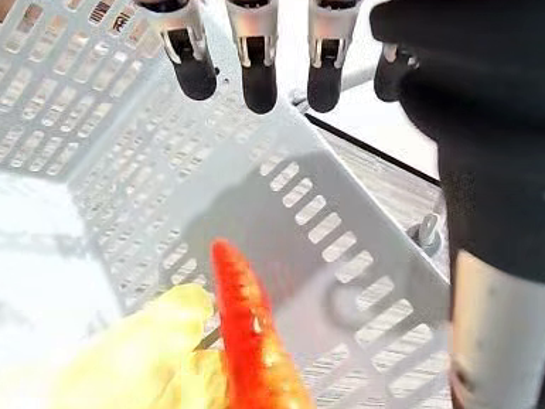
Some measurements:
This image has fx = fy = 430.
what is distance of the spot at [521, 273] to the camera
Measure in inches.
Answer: Roughly 2.8 inches.
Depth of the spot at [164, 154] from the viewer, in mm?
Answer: Roughly 313 millimeters.
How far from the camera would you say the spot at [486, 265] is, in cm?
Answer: Around 7.5 centimeters.
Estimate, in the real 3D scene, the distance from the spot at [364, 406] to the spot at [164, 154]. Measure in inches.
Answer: My estimate is 8.3 inches.
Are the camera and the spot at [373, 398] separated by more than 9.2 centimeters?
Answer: yes
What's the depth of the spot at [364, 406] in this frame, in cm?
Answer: 20.4 centimeters, roughly.
